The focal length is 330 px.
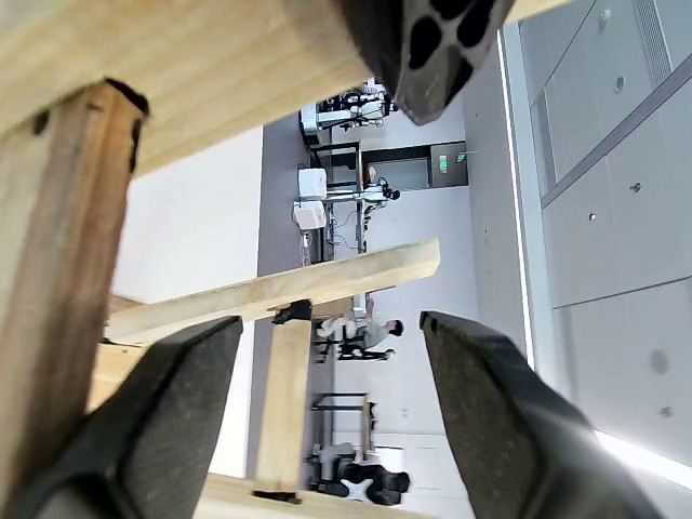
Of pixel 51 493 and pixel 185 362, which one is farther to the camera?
pixel 185 362

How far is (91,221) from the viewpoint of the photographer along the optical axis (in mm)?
69

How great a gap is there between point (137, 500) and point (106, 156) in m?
0.071

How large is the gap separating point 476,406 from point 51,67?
111 millimetres

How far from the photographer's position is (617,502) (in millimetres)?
48

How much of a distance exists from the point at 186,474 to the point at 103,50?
87 millimetres

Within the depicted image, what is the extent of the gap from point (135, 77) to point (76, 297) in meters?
0.051

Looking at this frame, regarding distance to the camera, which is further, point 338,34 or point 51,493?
point 338,34

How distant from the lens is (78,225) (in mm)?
67

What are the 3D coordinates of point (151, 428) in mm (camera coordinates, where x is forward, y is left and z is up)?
(54, 31, -24)

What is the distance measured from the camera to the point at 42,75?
66 millimetres

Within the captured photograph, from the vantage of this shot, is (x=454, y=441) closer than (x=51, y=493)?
No

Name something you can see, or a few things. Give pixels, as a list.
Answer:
- crossbar (270, 296)

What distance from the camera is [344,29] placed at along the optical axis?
73mm

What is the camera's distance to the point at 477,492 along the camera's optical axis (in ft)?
0.226

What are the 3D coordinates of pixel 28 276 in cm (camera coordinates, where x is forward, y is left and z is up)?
(6.2, 6.0, 0.1)

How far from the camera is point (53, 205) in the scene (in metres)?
0.065

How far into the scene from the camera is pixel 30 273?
62 mm
